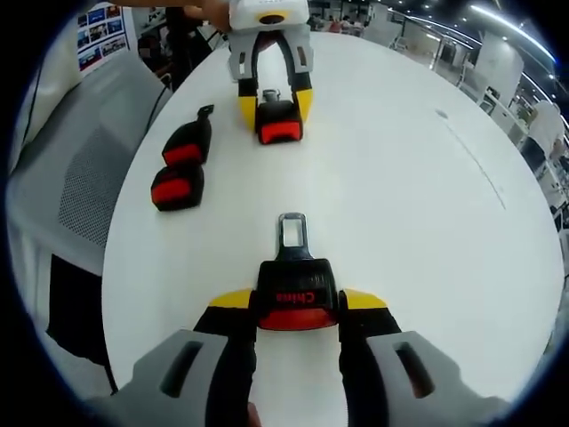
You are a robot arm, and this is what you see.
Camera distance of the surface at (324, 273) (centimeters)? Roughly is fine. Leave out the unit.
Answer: 12
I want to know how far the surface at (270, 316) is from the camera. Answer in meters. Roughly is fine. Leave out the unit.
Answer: 0.10
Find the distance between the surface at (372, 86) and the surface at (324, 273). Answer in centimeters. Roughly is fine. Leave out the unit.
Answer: 40
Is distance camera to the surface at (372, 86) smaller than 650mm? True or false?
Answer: true
